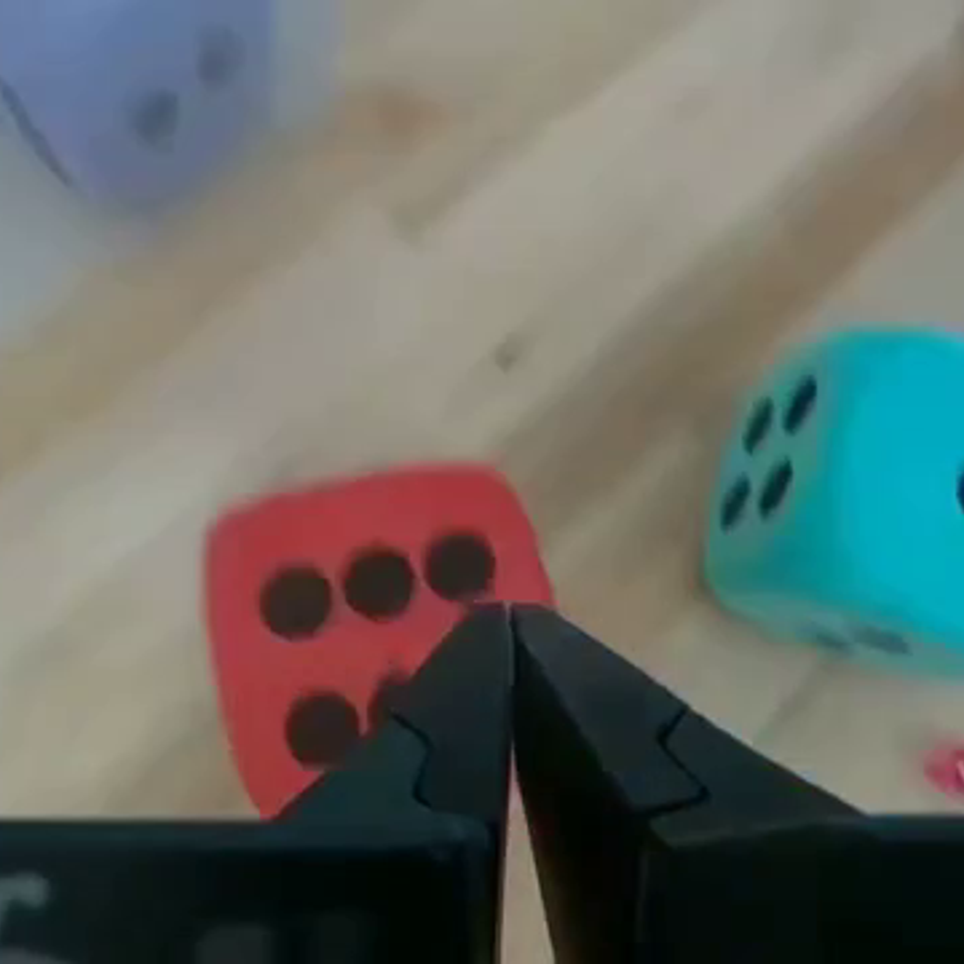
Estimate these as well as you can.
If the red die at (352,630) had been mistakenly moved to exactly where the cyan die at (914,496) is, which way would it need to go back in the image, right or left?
left
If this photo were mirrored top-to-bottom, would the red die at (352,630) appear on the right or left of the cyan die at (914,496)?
left
